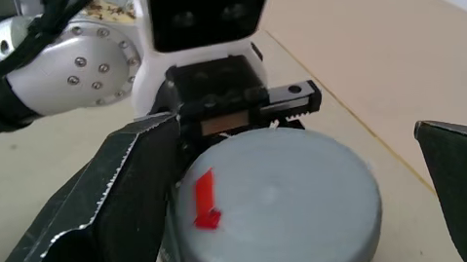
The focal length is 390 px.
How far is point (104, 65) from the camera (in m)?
0.213
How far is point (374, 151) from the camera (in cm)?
39.9
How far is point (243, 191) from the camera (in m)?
0.092
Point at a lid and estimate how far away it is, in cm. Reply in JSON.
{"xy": [296, 196], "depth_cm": 9.1}
